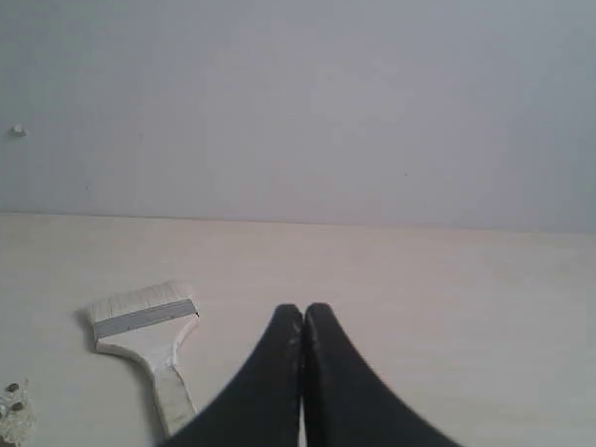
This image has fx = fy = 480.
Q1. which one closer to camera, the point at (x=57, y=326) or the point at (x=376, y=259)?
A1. the point at (x=57, y=326)

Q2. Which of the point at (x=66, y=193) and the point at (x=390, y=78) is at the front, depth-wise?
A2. the point at (x=390, y=78)

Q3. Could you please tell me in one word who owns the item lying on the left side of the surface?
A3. Unknown

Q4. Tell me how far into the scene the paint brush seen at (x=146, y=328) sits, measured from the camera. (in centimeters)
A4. 48.1cm

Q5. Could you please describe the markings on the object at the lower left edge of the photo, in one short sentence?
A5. It has dark speckles or blotches on a pale background.

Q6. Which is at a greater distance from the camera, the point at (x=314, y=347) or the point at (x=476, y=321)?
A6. the point at (x=476, y=321)

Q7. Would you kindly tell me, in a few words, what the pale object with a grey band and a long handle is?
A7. A paint brush.

